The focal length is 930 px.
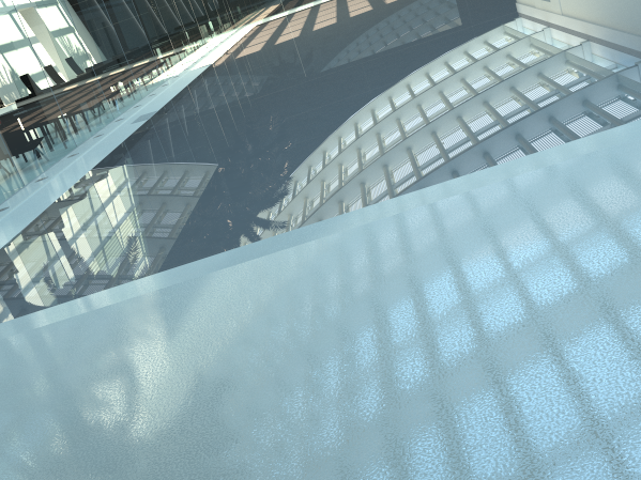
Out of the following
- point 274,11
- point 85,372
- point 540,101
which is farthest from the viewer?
point 274,11

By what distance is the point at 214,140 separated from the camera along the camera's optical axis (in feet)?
38.8

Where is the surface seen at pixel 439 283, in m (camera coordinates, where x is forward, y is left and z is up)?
(4.36, -0.56, -0.21)

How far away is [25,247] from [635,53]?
5.85 meters

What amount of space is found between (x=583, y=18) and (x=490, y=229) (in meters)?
7.25

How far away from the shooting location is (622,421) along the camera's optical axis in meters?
2.72

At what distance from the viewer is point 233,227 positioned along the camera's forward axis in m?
7.07

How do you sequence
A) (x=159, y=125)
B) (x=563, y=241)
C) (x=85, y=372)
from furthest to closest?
1. (x=159, y=125)
2. (x=85, y=372)
3. (x=563, y=241)

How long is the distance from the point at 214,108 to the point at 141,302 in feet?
32.2

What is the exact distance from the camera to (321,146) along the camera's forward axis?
9015 mm

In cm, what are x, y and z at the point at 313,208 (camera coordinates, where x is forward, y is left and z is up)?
(679, 5, 21)

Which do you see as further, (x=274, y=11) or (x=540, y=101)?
(x=274, y=11)

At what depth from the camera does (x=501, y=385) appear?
320 centimetres

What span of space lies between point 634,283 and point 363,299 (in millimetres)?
1347

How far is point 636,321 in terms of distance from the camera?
3.32m

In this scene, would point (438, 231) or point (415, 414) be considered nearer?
point (415, 414)

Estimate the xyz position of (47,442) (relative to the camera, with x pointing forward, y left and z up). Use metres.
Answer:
(4.10, 1.20, -0.89)

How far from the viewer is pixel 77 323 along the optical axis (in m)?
5.79

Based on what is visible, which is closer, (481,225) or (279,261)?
(481,225)

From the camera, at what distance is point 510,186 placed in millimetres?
5505

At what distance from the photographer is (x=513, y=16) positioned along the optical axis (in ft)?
45.3

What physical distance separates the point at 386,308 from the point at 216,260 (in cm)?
222

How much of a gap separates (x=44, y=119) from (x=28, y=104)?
0.49 meters
